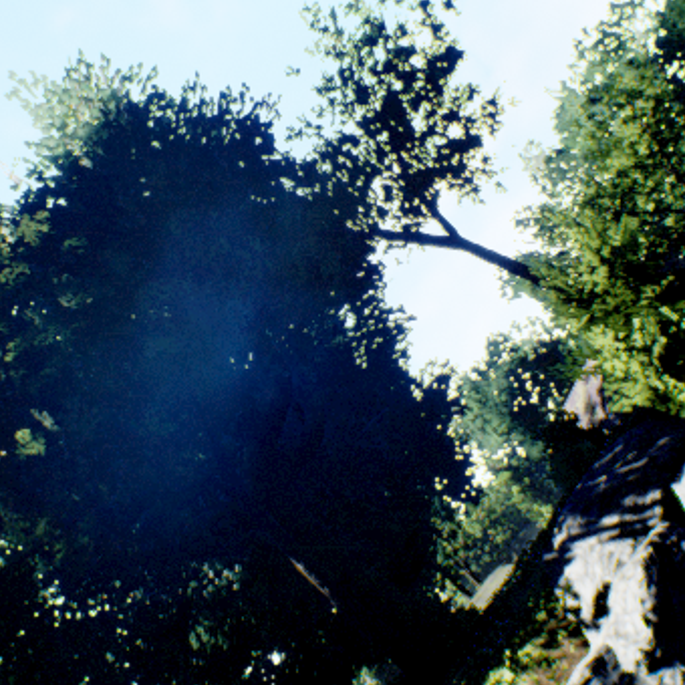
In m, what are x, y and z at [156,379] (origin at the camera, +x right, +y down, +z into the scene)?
(-8.35, 1.52, 27.79)

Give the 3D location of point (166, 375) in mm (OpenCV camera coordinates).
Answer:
(-7334, 1247, 25813)

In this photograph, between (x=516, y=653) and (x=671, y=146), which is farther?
(x=671, y=146)

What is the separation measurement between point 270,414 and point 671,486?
19.2m

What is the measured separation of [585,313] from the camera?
9.90 metres

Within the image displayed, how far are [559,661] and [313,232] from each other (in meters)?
20.7

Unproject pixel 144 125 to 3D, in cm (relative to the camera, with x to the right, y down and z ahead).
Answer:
(-729, -790, 2196)

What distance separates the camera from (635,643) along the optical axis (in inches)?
436

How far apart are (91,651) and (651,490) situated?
66.3 ft

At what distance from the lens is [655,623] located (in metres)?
11.0

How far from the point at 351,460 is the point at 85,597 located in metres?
19.9

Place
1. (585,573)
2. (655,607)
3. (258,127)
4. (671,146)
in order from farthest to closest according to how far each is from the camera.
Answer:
(671,146) → (258,127) → (585,573) → (655,607)

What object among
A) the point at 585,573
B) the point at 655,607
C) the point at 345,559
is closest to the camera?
the point at 655,607

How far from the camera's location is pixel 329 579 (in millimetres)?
23204

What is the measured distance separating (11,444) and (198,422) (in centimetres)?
748

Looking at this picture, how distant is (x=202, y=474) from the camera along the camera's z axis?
80.9 ft

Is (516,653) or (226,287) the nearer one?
(516,653)

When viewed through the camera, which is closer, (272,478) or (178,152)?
(178,152)

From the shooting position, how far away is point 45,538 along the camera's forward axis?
76.8 ft

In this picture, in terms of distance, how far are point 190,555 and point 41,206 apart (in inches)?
597

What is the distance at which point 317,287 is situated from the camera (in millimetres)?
32215

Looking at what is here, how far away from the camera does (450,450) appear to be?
159ft

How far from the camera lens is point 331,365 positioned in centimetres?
4120
